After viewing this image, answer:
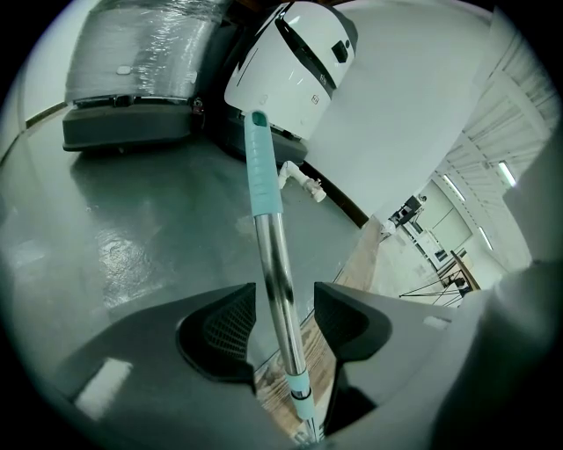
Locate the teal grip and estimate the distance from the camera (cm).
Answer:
[261,168], 9.3 cm

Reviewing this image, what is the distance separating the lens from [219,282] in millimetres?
263

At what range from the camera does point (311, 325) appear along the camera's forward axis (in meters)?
0.28

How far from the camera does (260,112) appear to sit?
9.4 cm

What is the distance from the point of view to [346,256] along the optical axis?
22.39 inches

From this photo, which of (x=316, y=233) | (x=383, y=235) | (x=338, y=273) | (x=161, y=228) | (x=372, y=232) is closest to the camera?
(x=161, y=228)

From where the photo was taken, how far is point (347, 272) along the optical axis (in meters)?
0.49

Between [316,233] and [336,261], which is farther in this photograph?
[316,233]

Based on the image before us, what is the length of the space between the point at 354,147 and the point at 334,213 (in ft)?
1.59

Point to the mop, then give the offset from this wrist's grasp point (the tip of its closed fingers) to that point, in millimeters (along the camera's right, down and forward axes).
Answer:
(265, 189), offset (-22, -76, -16)

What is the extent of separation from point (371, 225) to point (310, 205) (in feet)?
2.60

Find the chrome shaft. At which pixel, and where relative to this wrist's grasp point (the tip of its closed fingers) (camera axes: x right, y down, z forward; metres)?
(280, 291), offset (-0.011, 0.000, -0.018)

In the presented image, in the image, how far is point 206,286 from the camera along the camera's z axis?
24.4cm

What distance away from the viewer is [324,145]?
910mm

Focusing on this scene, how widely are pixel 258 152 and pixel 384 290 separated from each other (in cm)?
159.4

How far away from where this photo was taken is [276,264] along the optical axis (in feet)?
0.31

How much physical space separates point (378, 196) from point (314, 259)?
68.2cm

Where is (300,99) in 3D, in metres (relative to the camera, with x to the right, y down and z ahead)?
(0.084, -0.627, 0.540)

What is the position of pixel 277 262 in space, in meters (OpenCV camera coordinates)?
(-0.005, 0.030, 0.093)

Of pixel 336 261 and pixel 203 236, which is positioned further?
pixel 336 261
